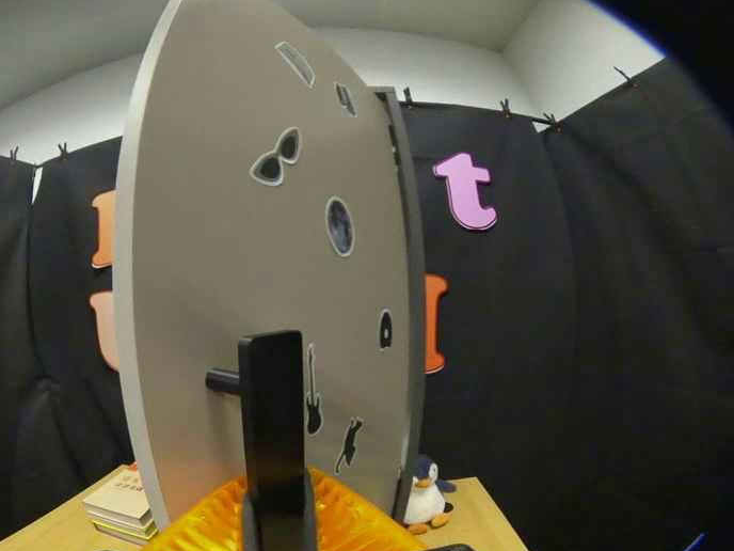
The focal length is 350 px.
The image puts the spot at (520, 205) at a depth of 748 mm.
Measured from the camera, the spot at (107, 200) is 651 mm away.
Relative to the camera, the spot at (527, 254) sits at a depth of 731 mm.
The segment joining the spot at (537, 254) and the spot at (520, 205) has a length of 131 mm.
The spot at (52, 334) lies at roughly 594 mm from the camera.
